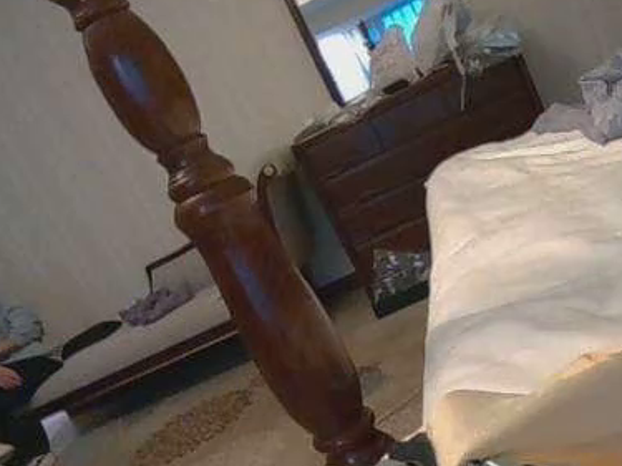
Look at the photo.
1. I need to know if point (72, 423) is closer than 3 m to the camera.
nope
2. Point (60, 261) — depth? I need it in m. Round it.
4.1
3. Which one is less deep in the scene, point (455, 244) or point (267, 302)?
point (267, 302)
